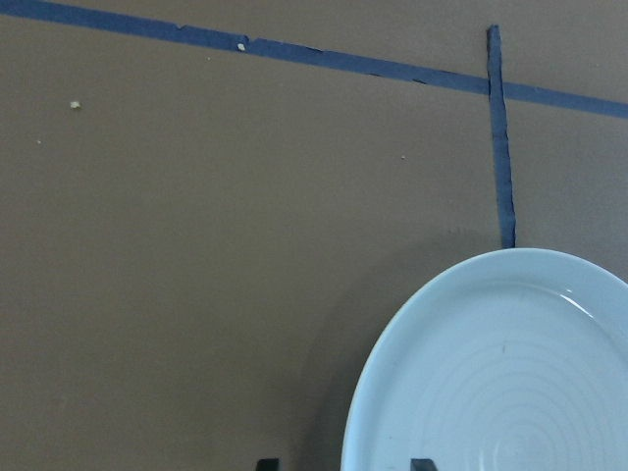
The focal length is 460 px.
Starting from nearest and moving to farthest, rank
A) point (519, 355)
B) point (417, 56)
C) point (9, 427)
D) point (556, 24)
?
point (9, 427)
point (519, 355)
point (417, 56)
point (556, 24)

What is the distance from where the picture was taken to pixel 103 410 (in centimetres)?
17.1

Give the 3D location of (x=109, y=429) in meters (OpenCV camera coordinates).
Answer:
(-0.077, 0.072, 0.171)

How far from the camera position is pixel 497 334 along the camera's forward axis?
21.2 centimetres

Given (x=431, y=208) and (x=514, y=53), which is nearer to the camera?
(x=431, y=208)

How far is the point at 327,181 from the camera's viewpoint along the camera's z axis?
21.4cm

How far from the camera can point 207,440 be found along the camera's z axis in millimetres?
178

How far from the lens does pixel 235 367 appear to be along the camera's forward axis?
0.611 ft

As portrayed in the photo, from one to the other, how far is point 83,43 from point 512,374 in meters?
0.243

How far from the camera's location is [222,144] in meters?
0.205

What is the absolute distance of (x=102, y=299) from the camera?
7.06 inches

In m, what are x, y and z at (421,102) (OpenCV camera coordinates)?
(0.055, -0.070, 0.236)

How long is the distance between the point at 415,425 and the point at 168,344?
0.108 metres

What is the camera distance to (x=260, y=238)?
0.656ft

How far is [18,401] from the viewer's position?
0.165 m

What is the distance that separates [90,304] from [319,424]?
0.104 meters

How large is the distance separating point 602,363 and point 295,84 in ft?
0.665

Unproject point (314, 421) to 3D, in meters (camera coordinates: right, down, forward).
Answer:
(0.000, 0.076, 0.190)

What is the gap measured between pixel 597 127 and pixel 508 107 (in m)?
0.059

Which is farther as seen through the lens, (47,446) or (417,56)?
(417,56)

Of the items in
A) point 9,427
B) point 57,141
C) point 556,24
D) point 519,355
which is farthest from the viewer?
point 556,24

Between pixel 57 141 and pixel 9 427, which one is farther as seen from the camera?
pixel 57 141

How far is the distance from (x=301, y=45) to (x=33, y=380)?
7.31 inches
